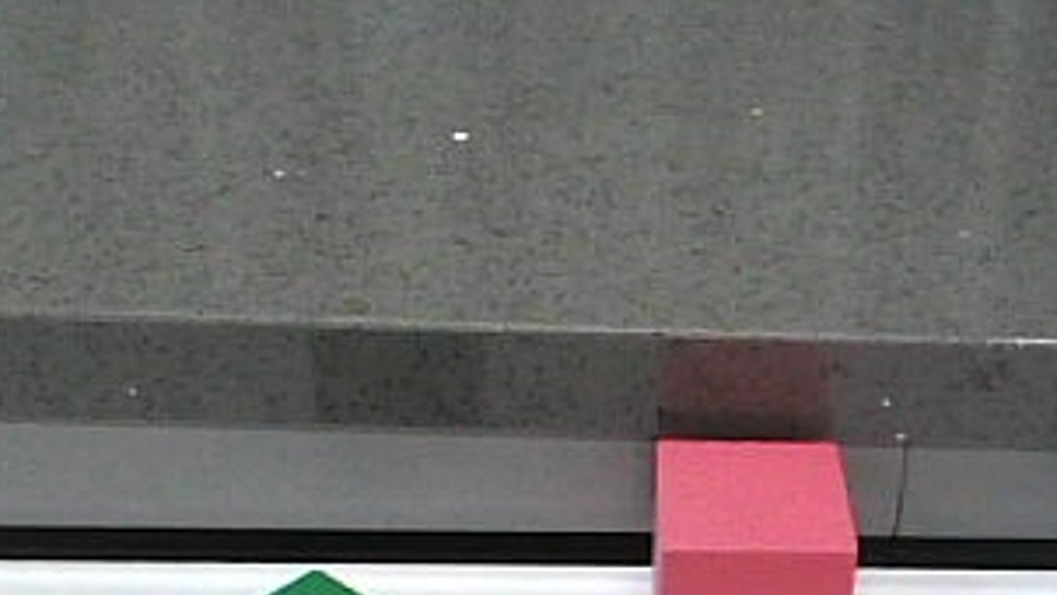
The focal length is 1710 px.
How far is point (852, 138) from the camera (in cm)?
68.9
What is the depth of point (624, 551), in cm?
59.8
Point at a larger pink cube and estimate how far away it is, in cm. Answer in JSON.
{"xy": [754, 516], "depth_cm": 52.0}
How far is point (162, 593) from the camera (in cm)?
56.6
